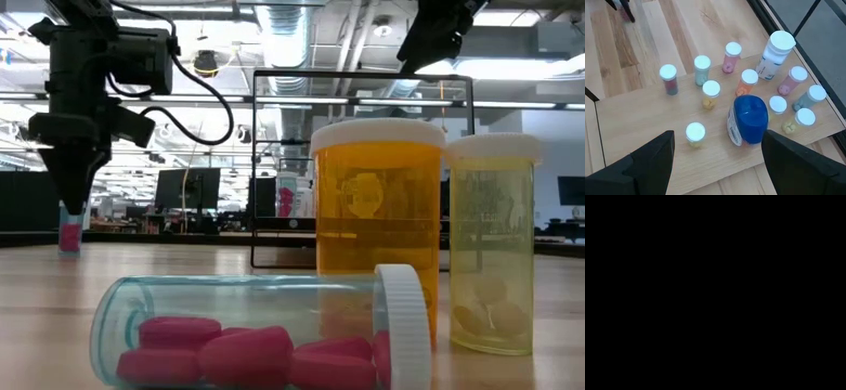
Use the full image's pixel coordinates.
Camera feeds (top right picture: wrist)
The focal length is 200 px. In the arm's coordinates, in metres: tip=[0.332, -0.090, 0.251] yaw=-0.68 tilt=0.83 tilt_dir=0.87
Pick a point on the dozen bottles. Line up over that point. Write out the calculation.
Dozen bottles: pixel (711, 88)
Where the gripper would land: (705, 180)
Offset right in the picture ~ 0.007 m
Offset up in the picture ~ 0.122 m
Picture right, in the arm's axes = (cos(yaw), sin(yaw)) = (cos(-0.68), sin(-0.68)) = (0.778, -0.629)
Picture up, in the arm's axes = (-sin(yaw), cos(yaw)) = (0.629, 0.778)
Move = offset right * picture right + offset up * picture up = 0.007 * (0.778, -0.629) + 0.122 * (0.629, 0.778) = (0.082, 0.091) m
New position = tip + move = (0.332, -0.090) + (0.082, 0.091) = (0.414, 0.001) m
Length of the move = sqrt(0.082**2 + 0.091**2) = 0.122 m
Lined up to begin with (within 0.02 m)? 0.122 >= 0.02, so no
